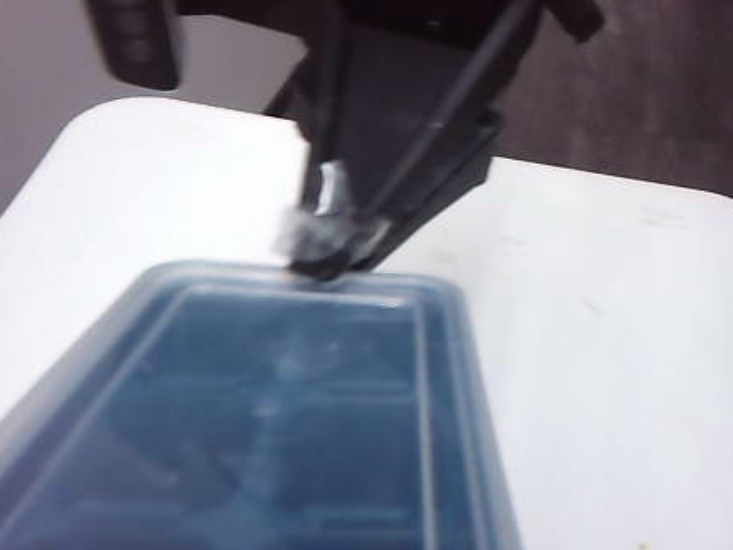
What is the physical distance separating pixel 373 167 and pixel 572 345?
252mm

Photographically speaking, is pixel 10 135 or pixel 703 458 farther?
pixel 10 135

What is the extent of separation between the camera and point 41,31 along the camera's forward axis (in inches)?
34.41

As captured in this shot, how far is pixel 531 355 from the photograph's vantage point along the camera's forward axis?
380mm

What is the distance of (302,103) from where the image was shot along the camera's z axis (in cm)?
17.9

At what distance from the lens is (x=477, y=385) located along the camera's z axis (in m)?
0.357

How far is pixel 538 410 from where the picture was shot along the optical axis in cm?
35.5

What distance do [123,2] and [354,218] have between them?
0.100 meters

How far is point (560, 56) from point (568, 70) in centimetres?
6.7

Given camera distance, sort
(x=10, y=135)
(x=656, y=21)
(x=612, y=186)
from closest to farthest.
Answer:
(x=612, y=186) → (x=10, y=135) → (x=656, y=21)

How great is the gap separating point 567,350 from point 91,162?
0.313 m

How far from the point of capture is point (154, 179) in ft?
1.577

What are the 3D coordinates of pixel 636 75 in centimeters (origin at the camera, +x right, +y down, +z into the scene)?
(69.9, -51.8, 198.3)

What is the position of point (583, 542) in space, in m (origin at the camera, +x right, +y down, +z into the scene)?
(0.089, 0.109, 0.306)

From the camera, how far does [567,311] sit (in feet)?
1.323

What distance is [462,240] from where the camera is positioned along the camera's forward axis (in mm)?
444

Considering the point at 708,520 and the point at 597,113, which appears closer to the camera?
the point at 708,520

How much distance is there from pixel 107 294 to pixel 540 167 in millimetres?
279

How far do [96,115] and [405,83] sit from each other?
1.343 ft

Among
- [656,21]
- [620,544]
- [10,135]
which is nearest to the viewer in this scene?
[620,544]

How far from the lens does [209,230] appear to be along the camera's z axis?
0.446 meters

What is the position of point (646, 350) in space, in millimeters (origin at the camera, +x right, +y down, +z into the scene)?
(143, 38, 385)

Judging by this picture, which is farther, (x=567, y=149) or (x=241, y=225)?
(x=567, y=149)
